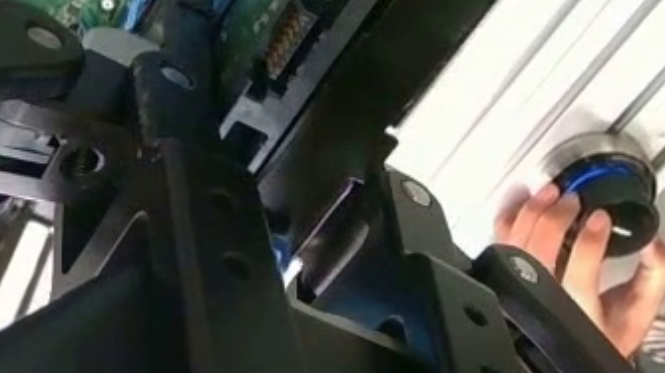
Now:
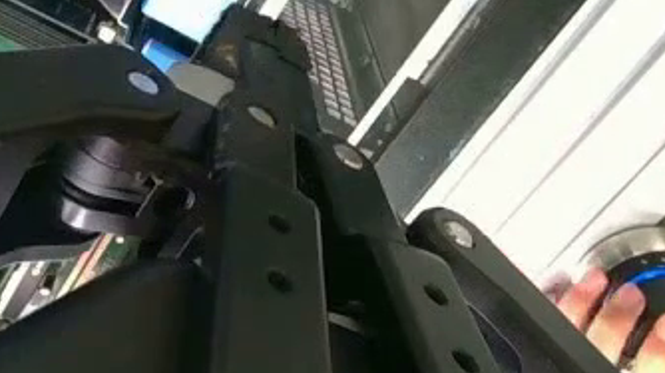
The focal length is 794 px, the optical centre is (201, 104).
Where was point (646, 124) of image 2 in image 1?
[591, 37]
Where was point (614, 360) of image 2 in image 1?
[562, 242]
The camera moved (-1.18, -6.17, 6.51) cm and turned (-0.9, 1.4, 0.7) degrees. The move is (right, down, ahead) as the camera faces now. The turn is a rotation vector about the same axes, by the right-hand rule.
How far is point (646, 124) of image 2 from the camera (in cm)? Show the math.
In image 1: (591, 37)
Lens distortion: small
Without the rotation = (591, 37) rotated by (0.9, -1.4, -0.7) degrees = (567, 21)
Parallax in y = 21 - 124 = -103 px
Pixels from centre = 21 - 104 = -83 px
Depth = (focal length * move down - pixels from centre * move ahead) / parallax = (794 * (-6.17) - (-83) * 6.51) / (-103) = (-4898.98 - (-540.33)) / (-103) = -4358.65 / (-103) = 42.3 cm
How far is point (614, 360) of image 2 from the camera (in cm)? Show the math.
In image 1: (562, 242)
Lens distortion: small
Without the rotation = (562, 242) rotated by (0.9, -1.4, -0.7) degrees = (540, 224)
Parallax in y = 224 - 360 = -136 px
Pixels from centre = 224 - 104 = 120 px
Depth = (focal length * move down - pixels from centre * move ahead) / parallax = (794 * (-6.17) - 120 * 6.51) / (-136) = (-4898.98 - 781.2) / (-136) = -5680.18 / (-136) = 41.8 cm
